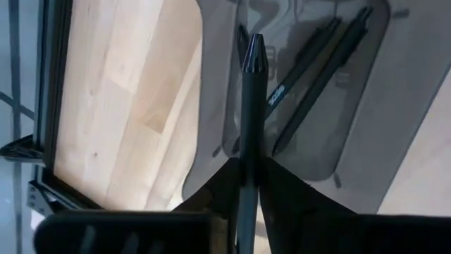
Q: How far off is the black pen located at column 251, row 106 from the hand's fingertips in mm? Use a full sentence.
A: Right now, the black pen located at column 251, row 106 is 34 millimetres from the gripper tips.
